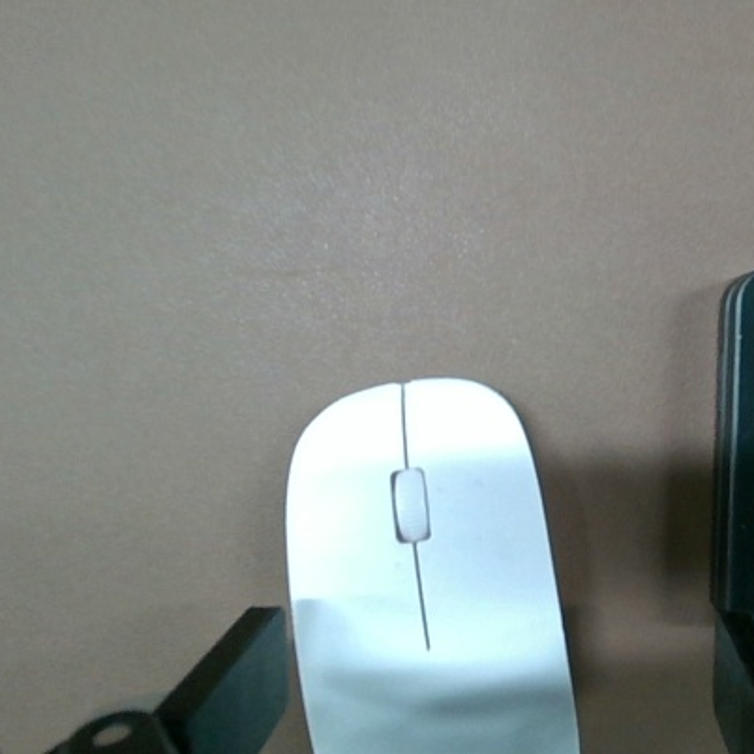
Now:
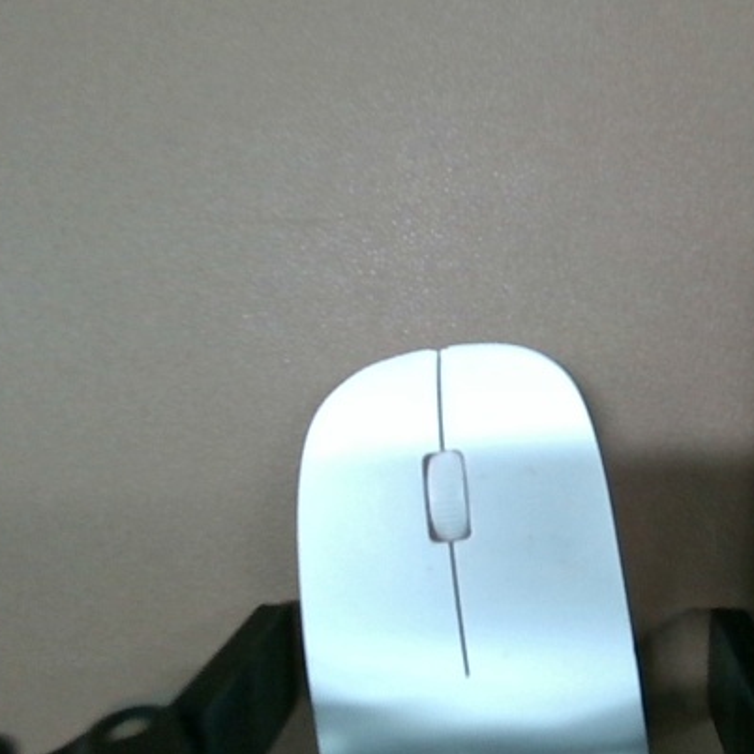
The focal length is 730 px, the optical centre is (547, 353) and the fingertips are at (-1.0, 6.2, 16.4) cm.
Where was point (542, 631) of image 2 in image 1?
[487, 611]
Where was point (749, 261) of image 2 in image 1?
[659, 308]
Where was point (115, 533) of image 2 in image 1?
[121, 540]
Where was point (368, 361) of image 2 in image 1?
[343, 392]
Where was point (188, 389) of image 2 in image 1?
[185, 415]
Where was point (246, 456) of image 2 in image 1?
[237, 472]
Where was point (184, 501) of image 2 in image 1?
[183, 512]
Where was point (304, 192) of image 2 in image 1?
[286, 247]
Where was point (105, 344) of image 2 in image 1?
[110, 377]
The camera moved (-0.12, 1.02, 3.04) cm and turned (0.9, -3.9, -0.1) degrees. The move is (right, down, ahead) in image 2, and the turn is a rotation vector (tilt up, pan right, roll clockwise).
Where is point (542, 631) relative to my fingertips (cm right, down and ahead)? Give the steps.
Match in image 1: (487, 611)
Lens distortion: small
Corrected for the turn = (487, 611) rotated by (-0.9, 3.9, 0.1) degrees = (536, 623)
Parallax in y = 623 − 631 = -8 px, too small to triangulate
Depth by eye ≈ 12.5 cm
Right of the camera = (x − centre x) × depth ÷ focal length = (542 − 547) × 12.5 ÷ 730 = -0.1 cm
Down from the camera = (y − centre y) × depth ÷ focal length = (631 − 353) × 12.5 ÷ 730 = 4.8 cm
From the fingertips = (right, down, depth) − fingertips = (-0.1, 4.8, 12.5) − (-1.0, 6.2, 16.4) = (0.9, -1.4, -3.9) cm
Is that point where the fingertips would close? maybe
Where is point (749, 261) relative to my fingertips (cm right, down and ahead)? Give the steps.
Match in image 1: (659, 308)
Lens distortion: small
Corrected for the turn = (659, 308) rotated by (-0.9, 3.9, 0.1) degrees = (710, 319)
Parallax in y = 319 − 261 = 58 px
Pixels from centre = 319 − 353 = -34 px
Depth = (focal length × move down − pixels from centre × move ahead) ÷ parallax = (730 × 1.02 − (-34) × 3.04) ÷ 58 = (744.6 − (-103.36)) ÷ 58 = 847.96 ÷ 58 = 14.6 cm
Right of the camera = (x − centre x) × depth ÷ focal length = (749 − 547) × 14.6 ÷ 730 = 4.0 cm
Down from the camera = (y − centre y) × depth ÷ focal length = (261 − 353) × 14.6 ÷ 730 = -1.8 cm
From the fingertips = (right, down, depth) − fingertips = (4.0, -1.8, 14.6) − (-1.0, 6.2, 16.4) = (5.0, -8.0, -1.8) cm
Is that point where the fingertips would close? no
